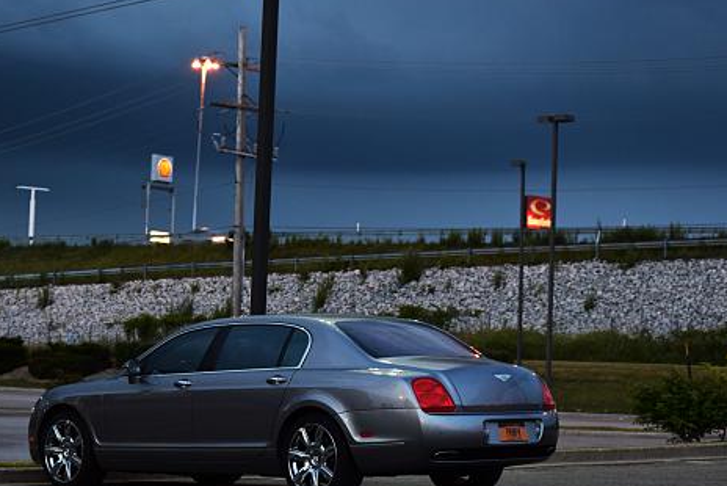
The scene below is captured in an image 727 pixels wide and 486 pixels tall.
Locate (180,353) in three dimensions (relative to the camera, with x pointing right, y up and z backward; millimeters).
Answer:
(-1738, -1052, -14995)

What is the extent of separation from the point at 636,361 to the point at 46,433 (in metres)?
43.0

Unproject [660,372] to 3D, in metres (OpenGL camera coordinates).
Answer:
(8.90, -3.87, -47.63)

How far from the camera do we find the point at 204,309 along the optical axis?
241 ft

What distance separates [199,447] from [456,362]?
251 cm

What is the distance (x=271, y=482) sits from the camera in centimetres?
1650

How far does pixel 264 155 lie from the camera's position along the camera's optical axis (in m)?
20.4

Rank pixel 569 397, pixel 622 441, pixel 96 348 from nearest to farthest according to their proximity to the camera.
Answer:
pixel 622 441 → pixel 569 397 → pixel 96 348

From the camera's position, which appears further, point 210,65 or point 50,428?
point 210,65

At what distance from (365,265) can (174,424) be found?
59.7 m

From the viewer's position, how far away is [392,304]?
68.7m

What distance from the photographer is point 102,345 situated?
205ft

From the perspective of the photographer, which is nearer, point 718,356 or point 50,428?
point 50,428

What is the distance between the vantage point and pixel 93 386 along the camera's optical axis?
50.3ft

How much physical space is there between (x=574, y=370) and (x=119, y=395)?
37013 millimetres

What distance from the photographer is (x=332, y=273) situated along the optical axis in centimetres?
7337

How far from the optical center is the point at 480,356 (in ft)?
47.3

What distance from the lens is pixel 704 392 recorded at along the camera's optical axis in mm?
23804

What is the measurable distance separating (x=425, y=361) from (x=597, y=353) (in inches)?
1760

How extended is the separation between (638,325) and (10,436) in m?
41.7

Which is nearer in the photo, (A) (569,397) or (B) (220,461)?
(B) (220,461)

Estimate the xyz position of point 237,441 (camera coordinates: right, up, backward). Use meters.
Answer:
(-1.13, -1.77, -14.11)

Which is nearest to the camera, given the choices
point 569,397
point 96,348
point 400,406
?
point 400,406
